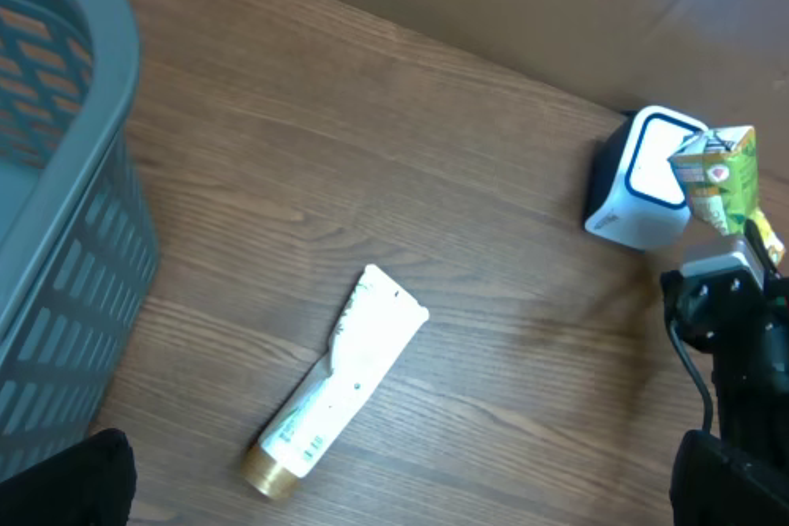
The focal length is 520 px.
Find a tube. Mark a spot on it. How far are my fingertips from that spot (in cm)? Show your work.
Where the fingertips would meet: pixel (390, 460), depth ≈ 9.5 cm
Tube: pixel (383, 318), depth ≈ 46.3 cm
Ahead = object depth − fingertip depth = 46.3 − 9.5 = 36.8 cm
Right of the fingertips ≈ -1.0 cm
Down from the fingertips ≈ 0.2 cm
Distance = √(ahead² + right² + down²) = √(36.8² + (-1.0)² + 0.2²) = 36.8 cm
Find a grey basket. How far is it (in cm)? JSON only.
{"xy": [21, 239], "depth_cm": 19.4}
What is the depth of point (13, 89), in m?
0.323
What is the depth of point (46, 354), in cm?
26.6
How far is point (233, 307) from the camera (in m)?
0.469
